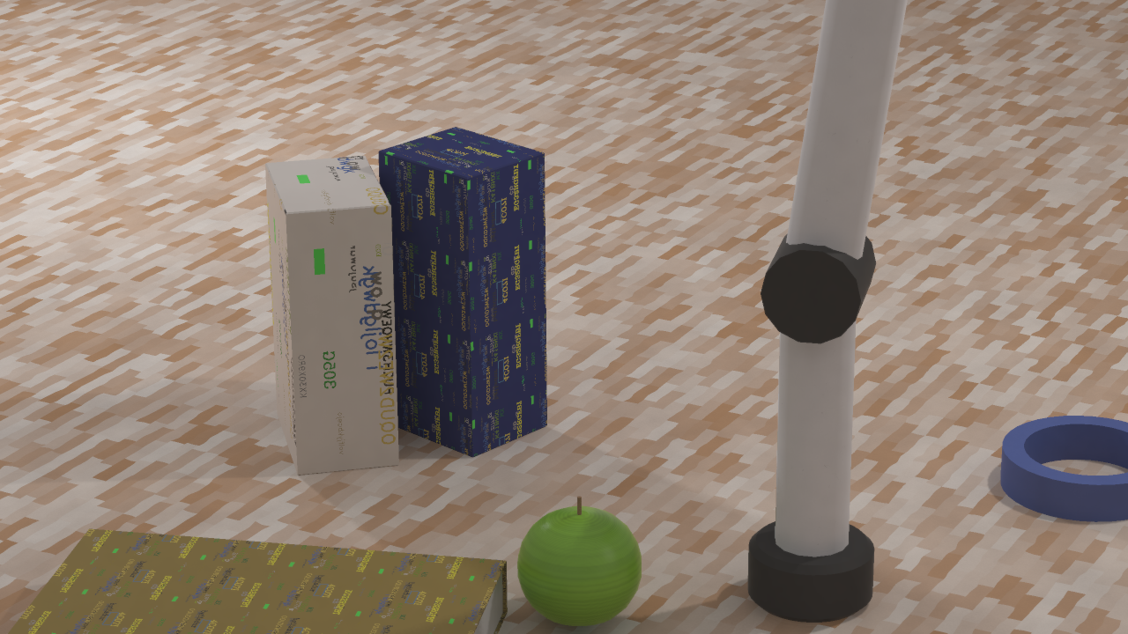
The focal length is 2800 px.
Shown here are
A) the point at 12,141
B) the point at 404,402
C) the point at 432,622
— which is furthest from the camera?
the point at 12,141

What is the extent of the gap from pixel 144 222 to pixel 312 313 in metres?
0.507

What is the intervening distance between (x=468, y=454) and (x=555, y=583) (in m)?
0.255

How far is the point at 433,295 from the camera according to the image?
1.726 metres

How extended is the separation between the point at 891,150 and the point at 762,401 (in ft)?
1.777

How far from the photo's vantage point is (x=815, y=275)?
57.66 inches

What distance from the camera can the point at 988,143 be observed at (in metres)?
2.322

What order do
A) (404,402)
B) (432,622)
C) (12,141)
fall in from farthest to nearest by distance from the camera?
(12,141) → (404,402) → (432,622)

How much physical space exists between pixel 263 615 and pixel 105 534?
141mm

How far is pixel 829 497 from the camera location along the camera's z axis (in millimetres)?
1522

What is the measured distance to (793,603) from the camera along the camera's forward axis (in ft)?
5.021

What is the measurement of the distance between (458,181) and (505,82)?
82.5 cm

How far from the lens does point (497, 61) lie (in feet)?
8.393

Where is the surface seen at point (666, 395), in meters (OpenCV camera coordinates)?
(0.067, 0.052, 1.832)

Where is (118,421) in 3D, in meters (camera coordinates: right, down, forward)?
(-0.286, 0.067, 1.800)

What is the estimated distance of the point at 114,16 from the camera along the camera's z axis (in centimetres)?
271.0

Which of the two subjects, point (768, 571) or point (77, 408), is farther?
point (77, 408)

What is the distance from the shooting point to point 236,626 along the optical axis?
4.816ft

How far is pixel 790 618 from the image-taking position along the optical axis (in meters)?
1.536

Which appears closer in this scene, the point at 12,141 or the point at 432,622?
the point at 432,622

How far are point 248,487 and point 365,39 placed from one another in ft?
3.260

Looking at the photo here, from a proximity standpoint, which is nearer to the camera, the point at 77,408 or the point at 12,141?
the point at 77,408

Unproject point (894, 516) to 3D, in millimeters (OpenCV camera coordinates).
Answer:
(196, 118, 1661)
